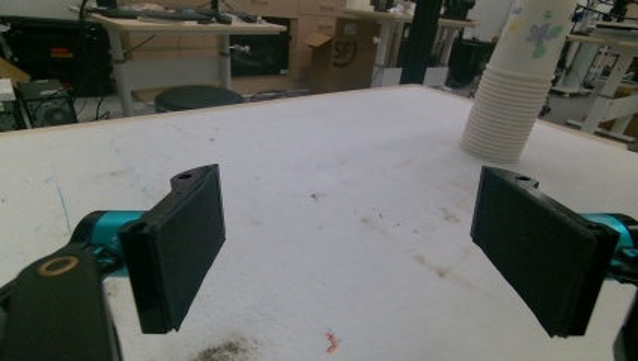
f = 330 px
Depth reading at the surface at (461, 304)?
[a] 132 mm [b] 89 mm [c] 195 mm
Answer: c
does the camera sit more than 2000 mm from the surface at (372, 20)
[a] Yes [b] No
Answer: a
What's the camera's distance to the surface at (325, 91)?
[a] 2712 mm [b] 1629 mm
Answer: a
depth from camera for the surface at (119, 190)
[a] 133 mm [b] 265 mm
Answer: b
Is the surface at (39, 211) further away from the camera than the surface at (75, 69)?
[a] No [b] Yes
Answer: a
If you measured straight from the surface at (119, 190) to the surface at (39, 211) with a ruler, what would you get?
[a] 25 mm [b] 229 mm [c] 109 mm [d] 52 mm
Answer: d
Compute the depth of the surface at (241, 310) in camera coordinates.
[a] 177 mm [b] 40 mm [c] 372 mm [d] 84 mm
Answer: a
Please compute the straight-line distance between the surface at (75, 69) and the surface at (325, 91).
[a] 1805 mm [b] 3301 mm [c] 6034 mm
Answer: a
